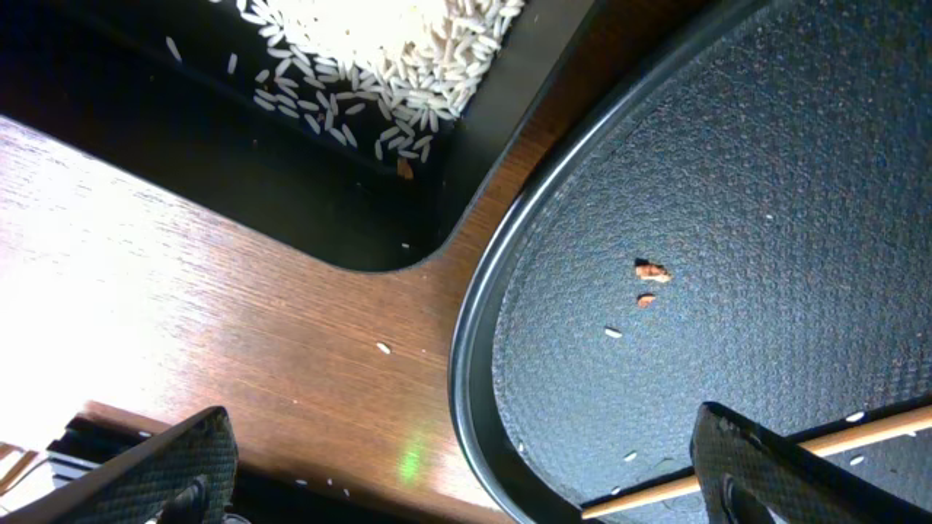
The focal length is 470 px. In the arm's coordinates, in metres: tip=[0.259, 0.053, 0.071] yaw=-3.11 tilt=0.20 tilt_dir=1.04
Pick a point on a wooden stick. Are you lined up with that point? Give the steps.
Wooden stick: at (875, 431)
Where the gripper would land: (488, 242)
Offset right in the picture ~ 0.164 m
Offset up in the picture ~ -0.086 m
Picture right, in the arm's axes = (cos(yaw), sin(yaw)) = (cos(-3.11), sin(-3.11)) = (-1.000, -0.032)
Picture up, in the arm's axes = (-sin(yaw), cos(yaw)) = (0.032, -1.000)
Move = offset right * picture right + offset up * picture up = 0.164 * (-1.000, -0.032) + (-0.086) * (0.032, -1.000) = (-0.167, 0.081) m
New position = tip + move = (0.259, 0.053) + (-0.167, 0.081) = (0.092, 0.134) m
Length of the move = sqrt((-0.167)**2 + 0.081**2) = 0.186 m
Lined up (within 0.02 m)? 0.186 >= 0.02, so no
